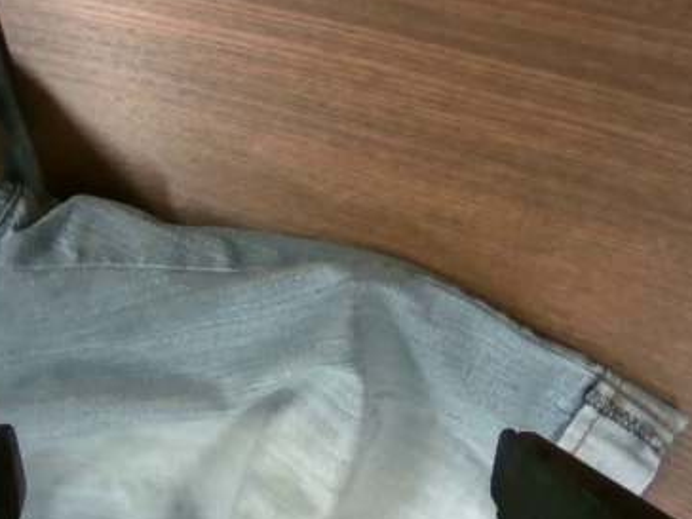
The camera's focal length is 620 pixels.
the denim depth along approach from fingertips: 14.9 cm.
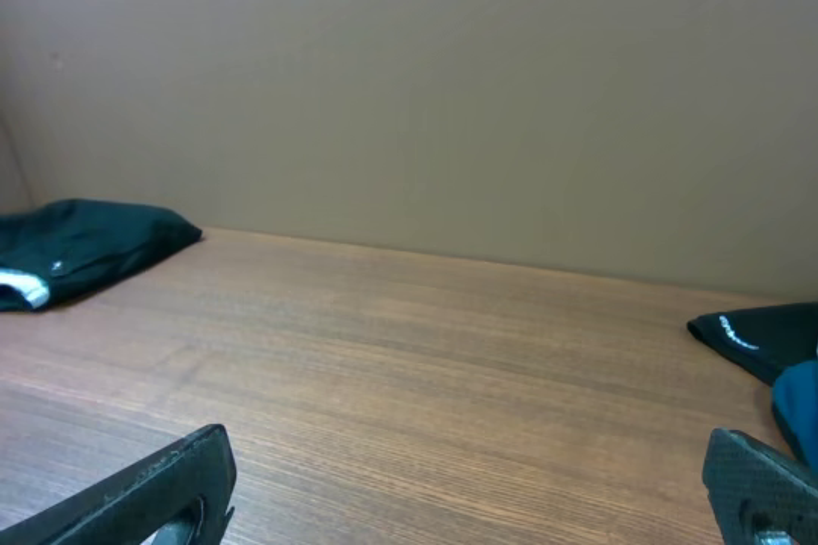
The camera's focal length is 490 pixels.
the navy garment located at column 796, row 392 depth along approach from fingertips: 23.1 cm.
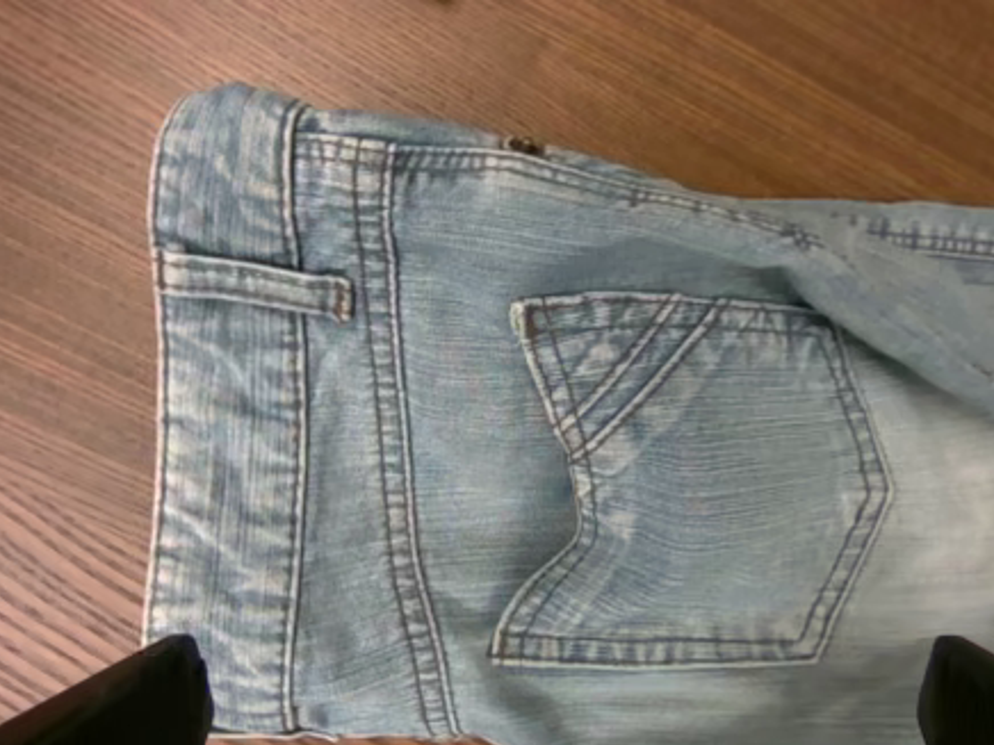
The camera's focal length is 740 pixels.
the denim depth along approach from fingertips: 15.5 cm.
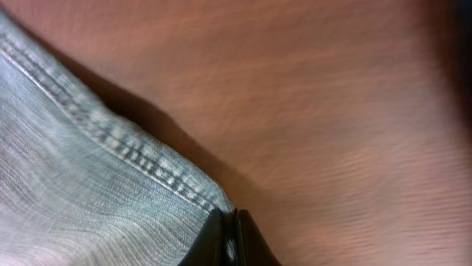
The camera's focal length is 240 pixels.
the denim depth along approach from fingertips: 1.5 cm.
